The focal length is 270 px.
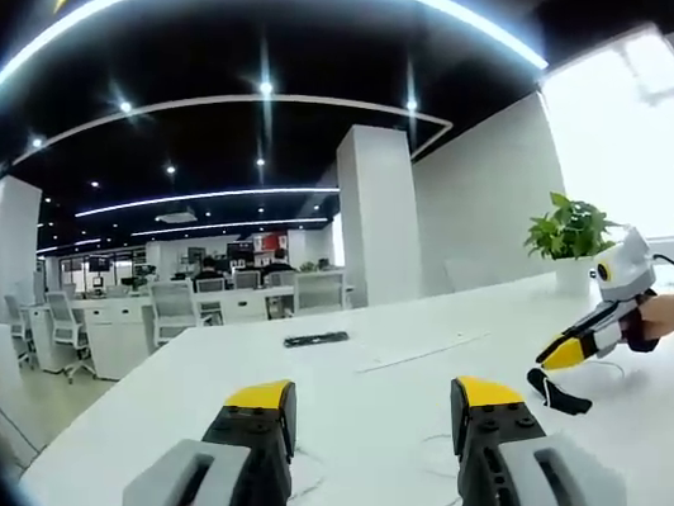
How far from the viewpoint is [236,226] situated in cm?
531.1

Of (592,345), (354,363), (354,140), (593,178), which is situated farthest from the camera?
(354,140)

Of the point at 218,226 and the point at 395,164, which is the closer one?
the point at 395,164

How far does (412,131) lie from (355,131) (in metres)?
0.84

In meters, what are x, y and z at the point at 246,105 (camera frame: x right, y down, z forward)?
(-1.077, -1.666, 2.636)

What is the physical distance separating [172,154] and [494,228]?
14.395 feet

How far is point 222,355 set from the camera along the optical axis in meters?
0.49

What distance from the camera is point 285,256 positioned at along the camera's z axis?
5220 millimetres

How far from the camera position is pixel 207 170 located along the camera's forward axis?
3.94 m

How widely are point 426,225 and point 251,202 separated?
343.7 centimetres

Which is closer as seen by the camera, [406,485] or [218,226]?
[406,485]

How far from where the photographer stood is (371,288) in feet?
9.51

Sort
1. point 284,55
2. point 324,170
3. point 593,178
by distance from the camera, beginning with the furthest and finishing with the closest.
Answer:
point 324,170
point 284,55
point 593,178

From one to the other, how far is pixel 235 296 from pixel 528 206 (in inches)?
115.81

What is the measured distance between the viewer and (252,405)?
0.284ft

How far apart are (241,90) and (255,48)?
0.58 meters

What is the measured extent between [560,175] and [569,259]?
183.4 centimetres

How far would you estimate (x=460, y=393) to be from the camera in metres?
0.08

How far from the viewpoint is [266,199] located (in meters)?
5.19

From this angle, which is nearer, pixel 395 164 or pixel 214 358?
pixel 214 358

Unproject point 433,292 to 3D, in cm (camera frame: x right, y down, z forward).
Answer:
(138.3, 56.5, 366.7)

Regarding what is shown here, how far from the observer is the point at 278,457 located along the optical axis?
0.214ft

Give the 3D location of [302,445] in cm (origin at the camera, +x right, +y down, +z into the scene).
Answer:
(-3.6, 16.7, 19.1)
